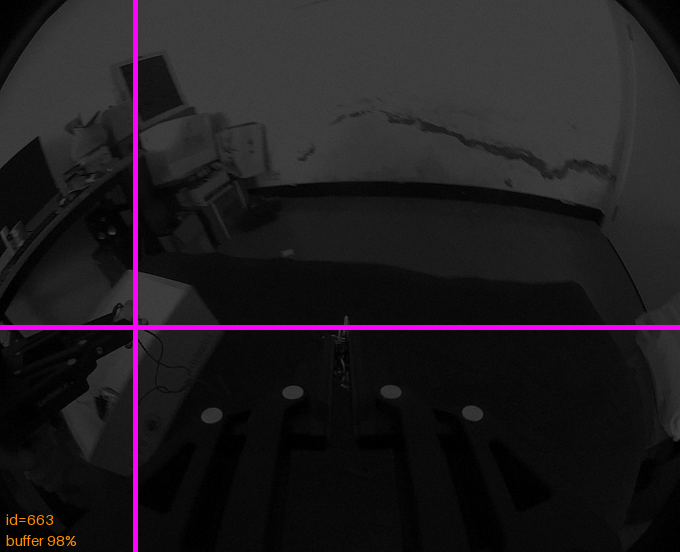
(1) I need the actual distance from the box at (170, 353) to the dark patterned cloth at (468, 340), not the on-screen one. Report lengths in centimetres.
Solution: approximately 41 centimetres
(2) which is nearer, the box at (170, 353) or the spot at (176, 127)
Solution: the box at (170, 353)
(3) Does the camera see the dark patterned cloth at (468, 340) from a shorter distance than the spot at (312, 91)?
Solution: yes
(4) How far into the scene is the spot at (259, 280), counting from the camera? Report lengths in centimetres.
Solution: approximately 48 centimetres
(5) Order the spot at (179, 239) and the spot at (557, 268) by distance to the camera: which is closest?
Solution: the spot at (557, 268)
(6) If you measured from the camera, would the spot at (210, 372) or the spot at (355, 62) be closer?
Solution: the spot at (210, 372)
